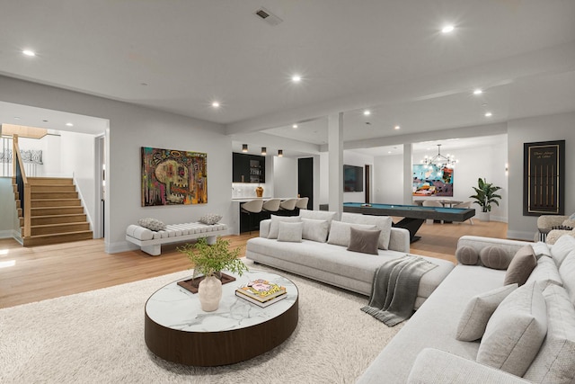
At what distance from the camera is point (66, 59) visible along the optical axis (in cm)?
349

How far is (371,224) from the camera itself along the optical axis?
380cm

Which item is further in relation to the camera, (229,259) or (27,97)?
(27,97)

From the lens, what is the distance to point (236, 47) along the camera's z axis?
10.5 ft

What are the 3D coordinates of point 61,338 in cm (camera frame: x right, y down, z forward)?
(-187, 121, 235)

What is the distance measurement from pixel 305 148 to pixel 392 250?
6.27 metres

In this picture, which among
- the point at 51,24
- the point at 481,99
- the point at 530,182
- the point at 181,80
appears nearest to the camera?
the point at 51,24

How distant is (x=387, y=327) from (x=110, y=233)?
4909mm

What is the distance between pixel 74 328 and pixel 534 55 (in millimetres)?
5536

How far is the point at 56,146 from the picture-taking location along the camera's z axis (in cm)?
888

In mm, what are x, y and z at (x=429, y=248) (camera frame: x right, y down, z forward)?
(2798, 1119, 5625)

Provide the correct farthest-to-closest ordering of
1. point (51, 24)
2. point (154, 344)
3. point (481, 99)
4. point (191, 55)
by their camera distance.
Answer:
point (481, 99), point (191, 55), point (51, 24), point (154, 344)

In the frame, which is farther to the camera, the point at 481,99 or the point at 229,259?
the point at 481,99

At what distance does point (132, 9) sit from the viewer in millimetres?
2518

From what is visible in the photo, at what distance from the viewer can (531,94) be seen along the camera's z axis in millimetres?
4793

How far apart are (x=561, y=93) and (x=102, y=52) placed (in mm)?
6801

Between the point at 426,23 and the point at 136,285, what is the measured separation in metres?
4.31

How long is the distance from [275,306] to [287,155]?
841 centimetres

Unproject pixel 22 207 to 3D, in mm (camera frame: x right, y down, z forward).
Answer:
(-5855, 337, 6273)

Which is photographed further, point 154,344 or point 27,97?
point 27,97

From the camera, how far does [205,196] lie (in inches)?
258

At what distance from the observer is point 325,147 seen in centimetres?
1002

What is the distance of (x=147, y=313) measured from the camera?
2.14 metres
